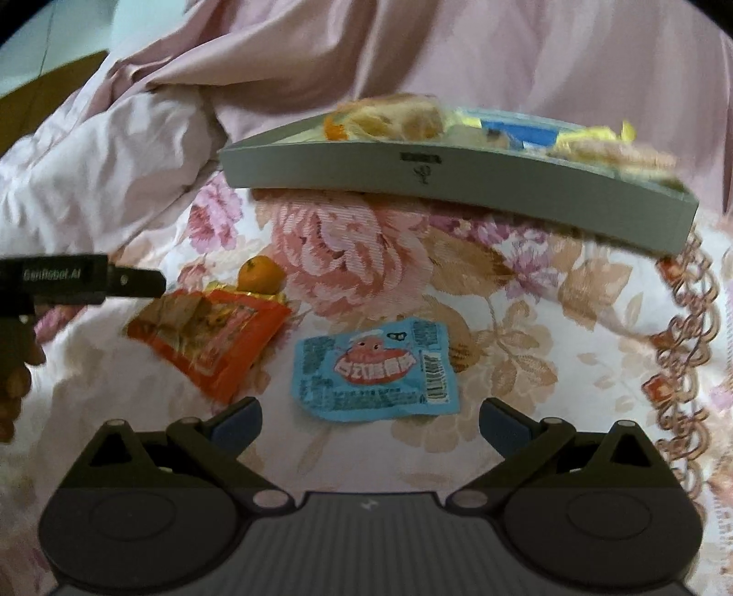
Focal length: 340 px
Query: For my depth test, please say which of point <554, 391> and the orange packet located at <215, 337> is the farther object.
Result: The orange packet located at <215, 337>
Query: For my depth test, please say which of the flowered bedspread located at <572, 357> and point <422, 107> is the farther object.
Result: Point <422, 107>
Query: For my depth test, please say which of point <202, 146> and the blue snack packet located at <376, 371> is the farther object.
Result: Point <202, 146>
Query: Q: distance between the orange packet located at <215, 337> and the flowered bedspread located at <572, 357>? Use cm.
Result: 22.8 centimeters
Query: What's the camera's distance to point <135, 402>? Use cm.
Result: 18.7 centimeters
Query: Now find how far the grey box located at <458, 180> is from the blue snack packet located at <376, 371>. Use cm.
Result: 11.5 centimeters
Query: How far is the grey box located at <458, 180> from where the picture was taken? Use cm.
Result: 17.5 centimeters
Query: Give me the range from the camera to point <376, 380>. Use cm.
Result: 17.8 centimeters
